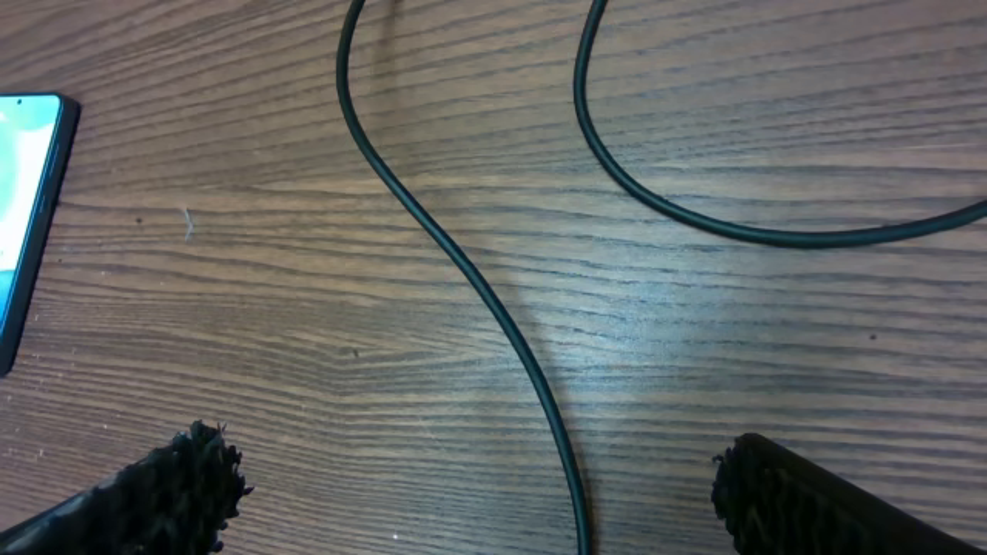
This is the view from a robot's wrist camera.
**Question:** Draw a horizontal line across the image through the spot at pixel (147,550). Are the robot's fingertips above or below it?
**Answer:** Above

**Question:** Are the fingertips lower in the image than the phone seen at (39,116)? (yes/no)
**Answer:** Yes

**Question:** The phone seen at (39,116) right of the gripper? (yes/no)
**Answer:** No

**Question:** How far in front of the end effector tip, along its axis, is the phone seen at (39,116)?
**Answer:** 0.214 meters

